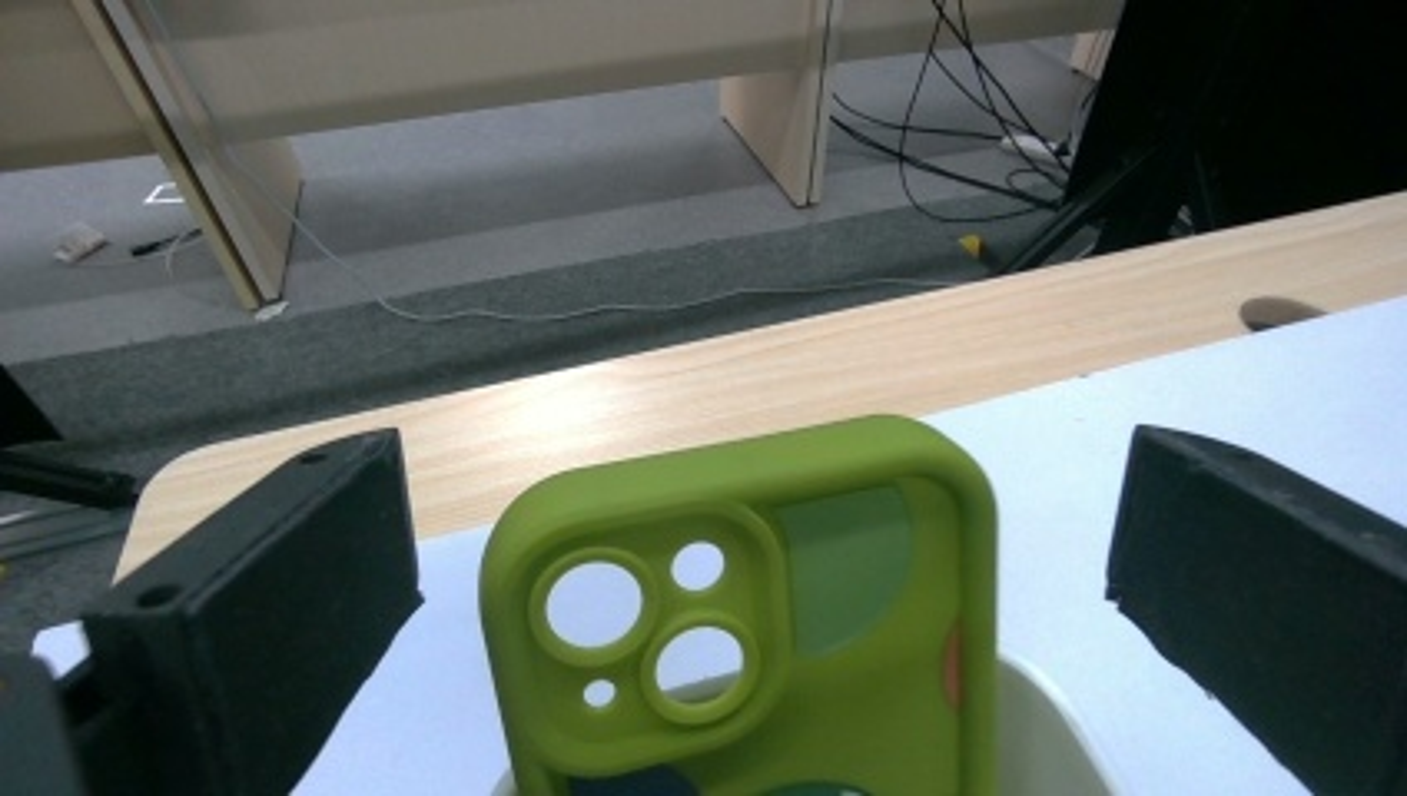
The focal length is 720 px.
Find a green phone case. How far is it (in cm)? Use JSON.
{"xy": [754, 625], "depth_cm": 10.2}
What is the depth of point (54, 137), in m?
1.187
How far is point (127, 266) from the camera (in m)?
1.610
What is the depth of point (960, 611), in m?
0.108
